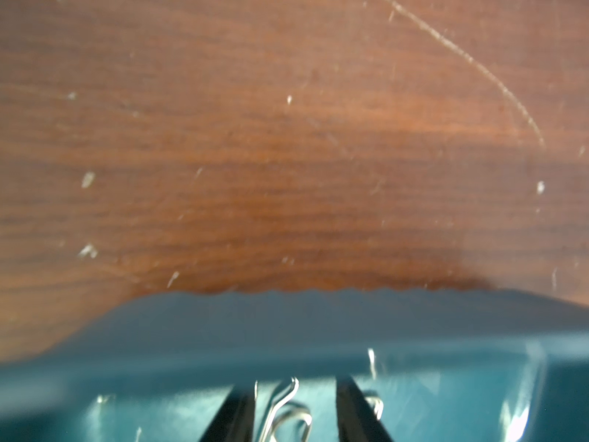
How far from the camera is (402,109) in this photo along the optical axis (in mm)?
103

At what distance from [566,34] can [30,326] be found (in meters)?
0.24

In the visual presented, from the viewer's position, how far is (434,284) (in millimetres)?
116

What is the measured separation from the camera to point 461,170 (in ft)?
0.37

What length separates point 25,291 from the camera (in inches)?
3.26

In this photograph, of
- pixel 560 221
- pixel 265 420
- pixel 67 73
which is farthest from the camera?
pixel 560 221

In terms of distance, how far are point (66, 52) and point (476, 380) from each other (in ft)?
0.69

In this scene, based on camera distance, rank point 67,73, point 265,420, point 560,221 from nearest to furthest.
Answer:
point 67,73 < point 265,420 < point 560,221

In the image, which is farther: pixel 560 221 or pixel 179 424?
pixel 560 221

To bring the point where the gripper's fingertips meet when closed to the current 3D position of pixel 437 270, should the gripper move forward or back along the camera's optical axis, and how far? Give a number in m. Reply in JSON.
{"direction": "forward", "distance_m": 0.024}

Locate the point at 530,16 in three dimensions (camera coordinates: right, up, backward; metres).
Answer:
(0.099, 0.080, -0.111)

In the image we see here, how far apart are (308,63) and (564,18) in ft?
0.38

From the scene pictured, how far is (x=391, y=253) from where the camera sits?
4.31 inches

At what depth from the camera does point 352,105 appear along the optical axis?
0.10 metres

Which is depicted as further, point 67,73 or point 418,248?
point 418,248

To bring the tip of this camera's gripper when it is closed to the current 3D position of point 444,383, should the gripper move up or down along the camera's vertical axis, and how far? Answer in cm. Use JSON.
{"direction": "down", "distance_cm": 1.9}

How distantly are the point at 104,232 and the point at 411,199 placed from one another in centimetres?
12.0

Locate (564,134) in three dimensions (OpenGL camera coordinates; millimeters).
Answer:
(129, 39, -123)

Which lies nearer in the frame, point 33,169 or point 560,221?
point 33,169

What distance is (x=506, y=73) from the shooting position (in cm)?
11.2

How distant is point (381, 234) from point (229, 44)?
0.09 m

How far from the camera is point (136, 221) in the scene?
87 mm

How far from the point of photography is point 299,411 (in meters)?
0.11

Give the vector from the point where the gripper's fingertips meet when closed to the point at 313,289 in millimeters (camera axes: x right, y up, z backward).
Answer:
(9, 29, -11)

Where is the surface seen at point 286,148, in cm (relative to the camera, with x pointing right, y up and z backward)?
(-0.3, 2.5, -9.5)

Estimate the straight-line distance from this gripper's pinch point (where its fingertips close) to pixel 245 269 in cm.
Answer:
4.2

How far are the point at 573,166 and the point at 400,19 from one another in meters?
0.11
